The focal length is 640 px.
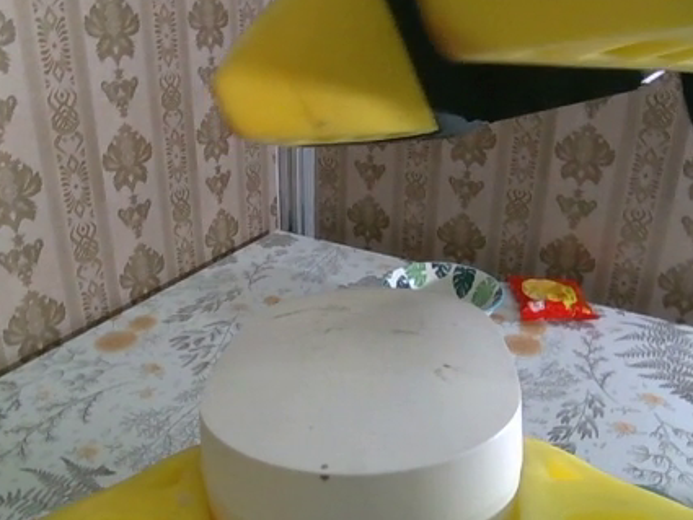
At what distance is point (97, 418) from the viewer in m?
0.533

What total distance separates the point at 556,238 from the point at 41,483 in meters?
0.613

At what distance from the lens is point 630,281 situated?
0.761 m

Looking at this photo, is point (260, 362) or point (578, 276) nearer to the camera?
point (260, 362)

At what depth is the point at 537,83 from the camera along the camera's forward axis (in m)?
0.167

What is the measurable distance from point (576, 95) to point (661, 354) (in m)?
0.555

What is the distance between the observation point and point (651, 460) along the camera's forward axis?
0.493m

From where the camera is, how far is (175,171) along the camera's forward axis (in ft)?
2.459

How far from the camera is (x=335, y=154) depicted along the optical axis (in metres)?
0.913

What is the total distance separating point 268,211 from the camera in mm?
932

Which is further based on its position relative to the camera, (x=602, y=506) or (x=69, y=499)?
(x=69, y=499)

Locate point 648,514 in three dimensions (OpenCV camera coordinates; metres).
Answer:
(0.032, 0.027, 0.067)

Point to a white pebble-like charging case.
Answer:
(359, 453)

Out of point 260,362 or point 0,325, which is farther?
point 0,325

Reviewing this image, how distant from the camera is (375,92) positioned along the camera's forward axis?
162mm

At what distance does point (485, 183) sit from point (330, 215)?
0.249 meters

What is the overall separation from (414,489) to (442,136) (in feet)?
0.438

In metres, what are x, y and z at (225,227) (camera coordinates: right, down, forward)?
(-0.161, -0.044, 0.854)
